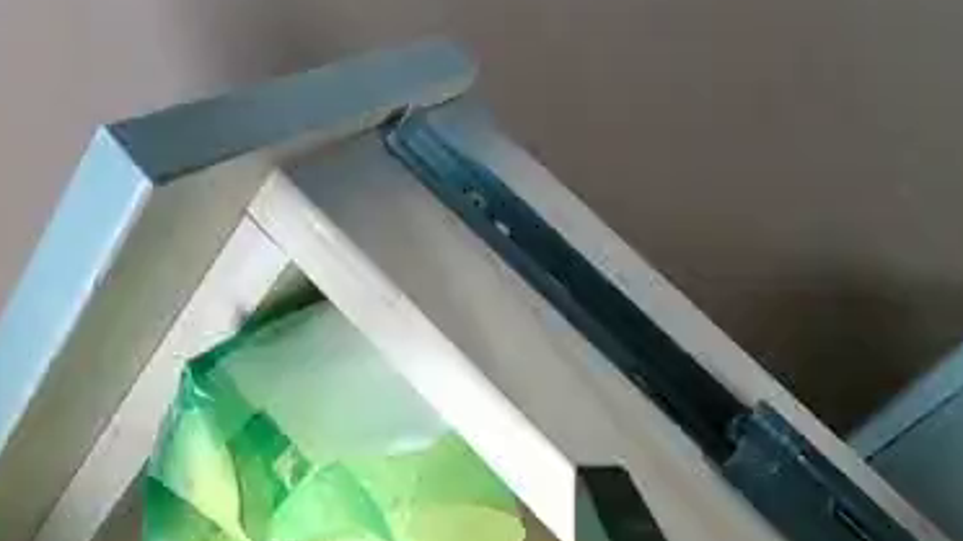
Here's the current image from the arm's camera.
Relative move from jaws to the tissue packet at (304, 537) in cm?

0.0 to the right, then 4.0 down, then 5.6 forward

